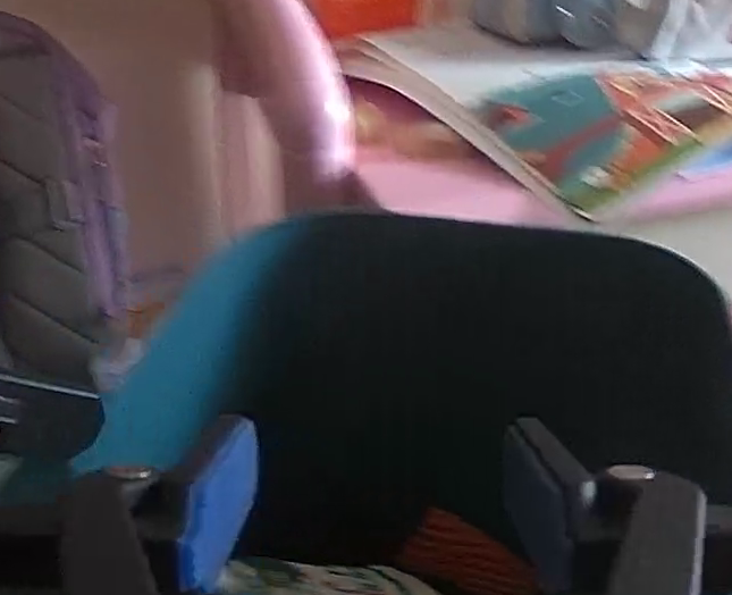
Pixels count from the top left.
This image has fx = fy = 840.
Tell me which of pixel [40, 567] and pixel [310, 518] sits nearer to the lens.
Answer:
Pixel [40, 567]
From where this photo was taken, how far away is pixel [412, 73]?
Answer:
51.2 centimeters
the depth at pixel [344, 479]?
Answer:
45.9 centimeters
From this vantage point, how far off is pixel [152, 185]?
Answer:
96.1 centimeters
